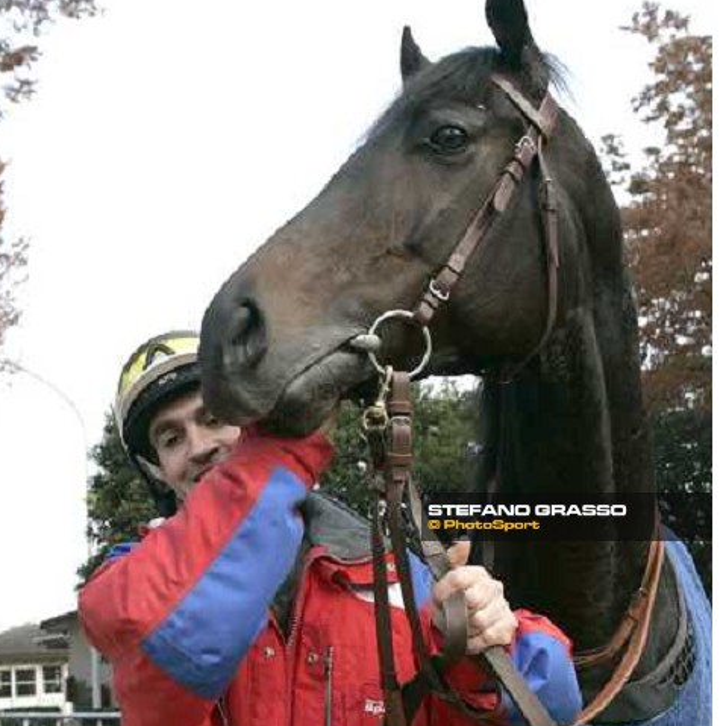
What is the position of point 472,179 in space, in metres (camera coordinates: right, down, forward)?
(0.17, -0.29, 1.94)

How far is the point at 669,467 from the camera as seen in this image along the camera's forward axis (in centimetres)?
242

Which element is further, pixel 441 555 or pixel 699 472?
pixel 699 472

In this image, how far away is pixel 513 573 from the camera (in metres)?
2.18

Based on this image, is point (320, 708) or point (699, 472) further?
point (699, 472)

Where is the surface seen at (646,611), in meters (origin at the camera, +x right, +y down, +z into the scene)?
(0.49, 0.43, 2.11)

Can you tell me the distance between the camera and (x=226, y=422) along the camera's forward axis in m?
1.64

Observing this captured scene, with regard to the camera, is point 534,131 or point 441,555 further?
point 534,131

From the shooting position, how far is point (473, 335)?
1.93m

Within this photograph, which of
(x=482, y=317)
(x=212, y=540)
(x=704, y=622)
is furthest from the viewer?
(x=704, y=622)

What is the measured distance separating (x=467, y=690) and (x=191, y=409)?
1.91 ft

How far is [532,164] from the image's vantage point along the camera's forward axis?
2006 millimetres

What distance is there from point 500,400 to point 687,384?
0.58 metres

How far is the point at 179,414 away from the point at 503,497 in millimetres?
649

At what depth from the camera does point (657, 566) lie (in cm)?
215

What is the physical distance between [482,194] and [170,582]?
0.83 metres

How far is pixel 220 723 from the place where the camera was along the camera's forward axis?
1607 mm

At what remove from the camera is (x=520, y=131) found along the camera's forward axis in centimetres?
201

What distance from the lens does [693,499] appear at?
2365 millimetres

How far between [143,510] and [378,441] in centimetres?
140

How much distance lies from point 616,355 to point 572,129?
40 centimetres

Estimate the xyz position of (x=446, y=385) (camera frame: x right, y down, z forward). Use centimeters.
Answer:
(16, 4, 237)

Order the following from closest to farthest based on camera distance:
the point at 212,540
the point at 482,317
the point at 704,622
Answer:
1. the point at 212,540
2. the point at 482,317
3. the point at 704,622
